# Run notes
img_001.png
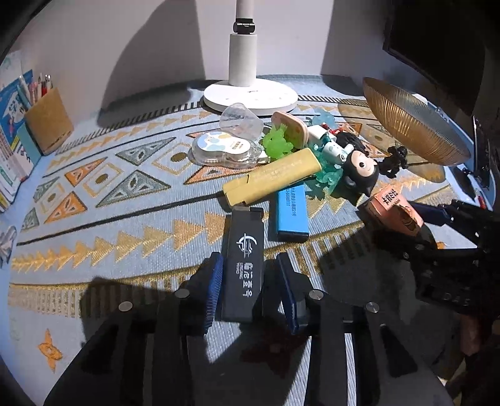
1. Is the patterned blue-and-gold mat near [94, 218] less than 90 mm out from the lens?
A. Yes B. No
B.
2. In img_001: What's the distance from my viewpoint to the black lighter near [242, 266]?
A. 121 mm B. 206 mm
A.
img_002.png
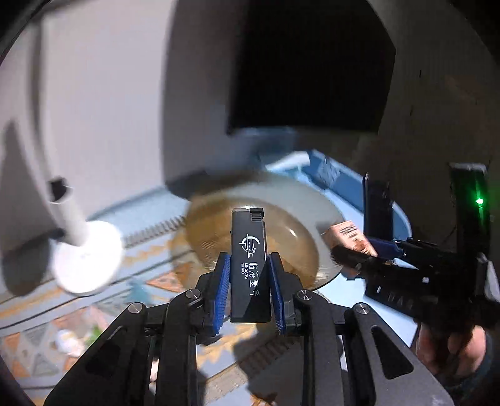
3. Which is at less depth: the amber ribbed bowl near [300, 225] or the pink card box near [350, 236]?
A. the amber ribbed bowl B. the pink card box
B.
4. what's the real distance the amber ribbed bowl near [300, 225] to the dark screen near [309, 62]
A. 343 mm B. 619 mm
A.
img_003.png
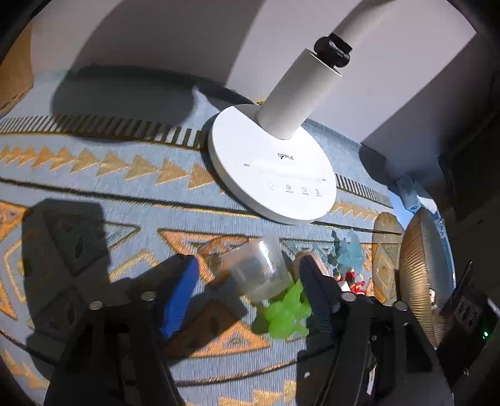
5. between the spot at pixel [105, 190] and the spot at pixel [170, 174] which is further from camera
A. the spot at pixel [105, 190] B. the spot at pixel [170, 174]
B.
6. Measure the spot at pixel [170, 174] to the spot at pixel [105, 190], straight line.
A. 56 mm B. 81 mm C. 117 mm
A.
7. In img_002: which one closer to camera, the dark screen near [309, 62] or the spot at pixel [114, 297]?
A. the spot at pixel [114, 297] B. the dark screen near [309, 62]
A.
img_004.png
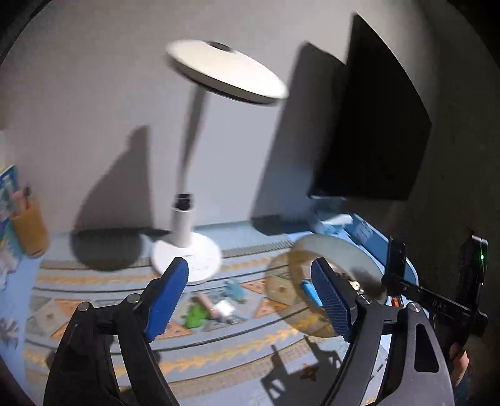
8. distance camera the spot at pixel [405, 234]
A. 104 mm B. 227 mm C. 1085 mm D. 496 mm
C.
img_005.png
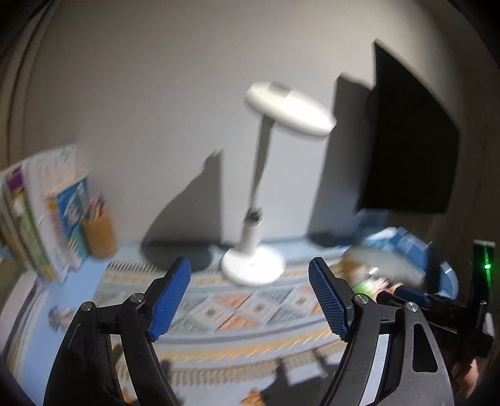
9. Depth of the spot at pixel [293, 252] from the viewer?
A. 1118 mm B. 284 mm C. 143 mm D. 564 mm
D.
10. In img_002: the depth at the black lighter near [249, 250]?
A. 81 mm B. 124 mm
B.
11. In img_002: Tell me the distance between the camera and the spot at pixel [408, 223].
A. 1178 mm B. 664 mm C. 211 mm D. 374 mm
D.
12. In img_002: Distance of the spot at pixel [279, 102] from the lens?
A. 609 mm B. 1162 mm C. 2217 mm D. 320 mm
D.
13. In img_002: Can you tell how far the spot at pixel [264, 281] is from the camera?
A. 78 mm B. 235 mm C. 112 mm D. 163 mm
C.
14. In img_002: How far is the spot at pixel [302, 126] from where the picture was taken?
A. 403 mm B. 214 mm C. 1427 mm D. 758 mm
A.
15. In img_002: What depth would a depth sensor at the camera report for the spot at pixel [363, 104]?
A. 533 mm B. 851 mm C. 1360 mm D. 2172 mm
A.
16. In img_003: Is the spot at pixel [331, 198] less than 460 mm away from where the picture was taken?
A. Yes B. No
A.
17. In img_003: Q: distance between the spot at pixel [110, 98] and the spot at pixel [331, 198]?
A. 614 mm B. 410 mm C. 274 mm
C.
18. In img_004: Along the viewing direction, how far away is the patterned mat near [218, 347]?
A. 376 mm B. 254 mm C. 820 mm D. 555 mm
B.
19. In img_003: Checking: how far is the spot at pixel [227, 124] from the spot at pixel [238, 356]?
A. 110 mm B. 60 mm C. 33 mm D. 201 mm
D.
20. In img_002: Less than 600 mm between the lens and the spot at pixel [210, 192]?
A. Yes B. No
A.
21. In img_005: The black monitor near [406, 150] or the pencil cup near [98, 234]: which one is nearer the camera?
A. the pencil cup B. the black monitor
A.
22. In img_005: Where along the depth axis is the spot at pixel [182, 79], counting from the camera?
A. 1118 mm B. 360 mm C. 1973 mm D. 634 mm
B.
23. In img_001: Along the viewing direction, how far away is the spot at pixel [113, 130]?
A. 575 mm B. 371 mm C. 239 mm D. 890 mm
C.
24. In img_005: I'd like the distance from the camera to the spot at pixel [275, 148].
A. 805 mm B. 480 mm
B.
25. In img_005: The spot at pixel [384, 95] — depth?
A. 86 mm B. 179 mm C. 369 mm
C.
